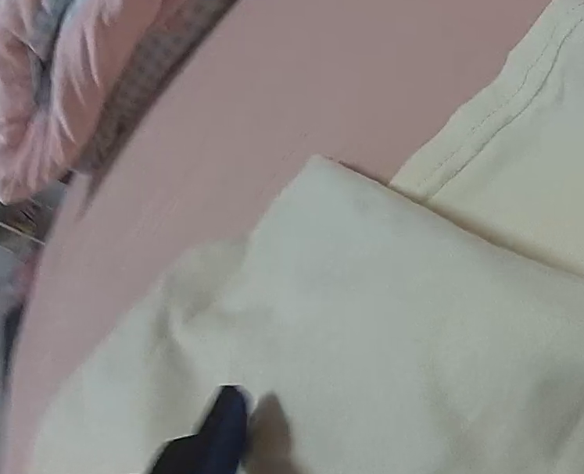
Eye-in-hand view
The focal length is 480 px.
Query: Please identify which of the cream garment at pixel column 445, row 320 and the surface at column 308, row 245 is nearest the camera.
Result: The nearer one is the cream garment at pixel column 445, row 320.
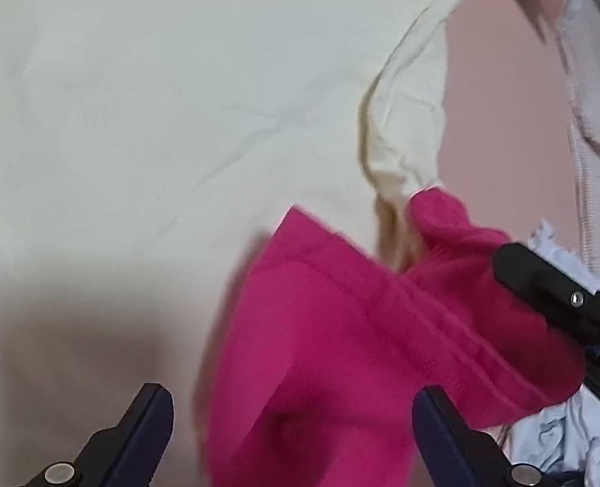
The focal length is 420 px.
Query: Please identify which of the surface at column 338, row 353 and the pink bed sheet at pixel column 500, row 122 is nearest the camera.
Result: The nearer one is the surface at column 338, row 353.
